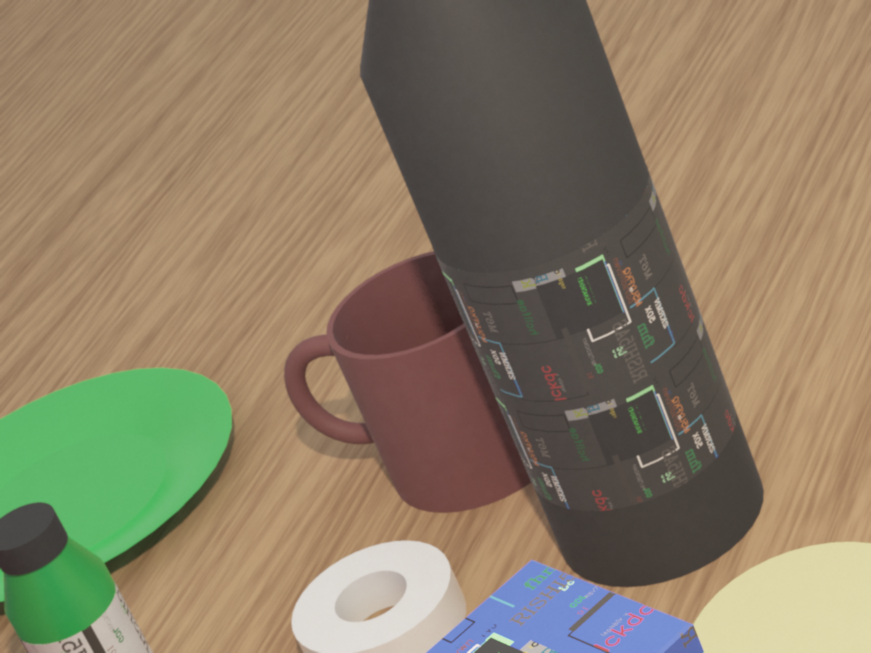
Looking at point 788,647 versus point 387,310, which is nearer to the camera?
point 788,647

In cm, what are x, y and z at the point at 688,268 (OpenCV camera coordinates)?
(12.2, -2.8, 116.5)

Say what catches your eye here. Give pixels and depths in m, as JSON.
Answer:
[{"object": "mug", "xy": [414, 390], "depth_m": 1.030}]

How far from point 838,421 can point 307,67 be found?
0.619m

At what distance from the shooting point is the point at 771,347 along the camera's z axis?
3.550 ft

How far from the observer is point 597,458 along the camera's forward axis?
0.939 m

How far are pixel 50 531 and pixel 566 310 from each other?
22.7 centimetres

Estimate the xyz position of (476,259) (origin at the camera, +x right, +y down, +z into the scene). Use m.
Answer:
(0.015, -0.025, 0.901)

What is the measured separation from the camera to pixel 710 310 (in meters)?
1.127

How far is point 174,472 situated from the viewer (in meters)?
1.163

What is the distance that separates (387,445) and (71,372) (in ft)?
1.000

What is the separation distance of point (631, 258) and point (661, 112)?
1.382 ft

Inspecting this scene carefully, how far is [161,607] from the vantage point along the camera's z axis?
1084mm

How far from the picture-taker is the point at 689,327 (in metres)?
0.937

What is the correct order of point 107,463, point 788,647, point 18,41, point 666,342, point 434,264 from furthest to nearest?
1. point 18,41
2. point 107,463
3. point 434,264
4. point 666,342
5. point 788,647

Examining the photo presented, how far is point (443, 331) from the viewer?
1107 millimetres

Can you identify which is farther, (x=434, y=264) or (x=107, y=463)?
(x=107, y=463)

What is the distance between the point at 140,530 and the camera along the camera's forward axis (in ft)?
3.665
